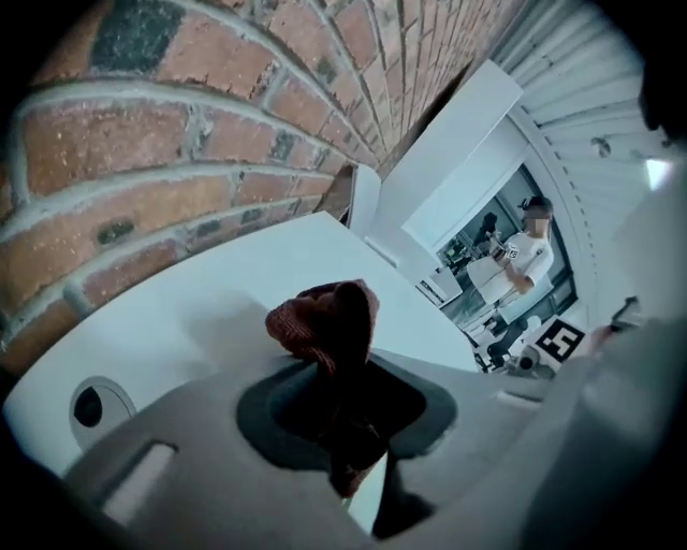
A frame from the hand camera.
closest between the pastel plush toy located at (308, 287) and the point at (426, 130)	Pastel plush toy not visible.
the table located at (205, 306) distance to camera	11 cm.
